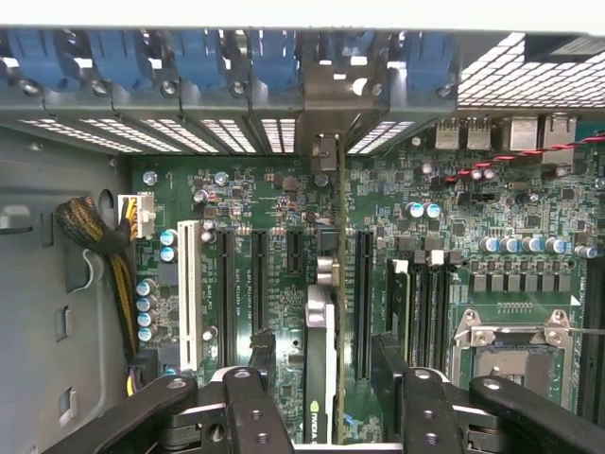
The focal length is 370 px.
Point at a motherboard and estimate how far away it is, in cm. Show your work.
Pixel: (465, 264)
Edge pixels: (137, 306), (584, 279)
Apparent size = √((584 − 137)² + (306 − 279)²) = 448 px
True size ≈ 27.1 cm
Depth = focal length × true size ÷ apparent size = 370 × 27.1 ÷ 448 = 22.4 cm
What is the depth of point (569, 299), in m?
0.23
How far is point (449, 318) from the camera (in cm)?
22.6
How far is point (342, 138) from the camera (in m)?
0.17
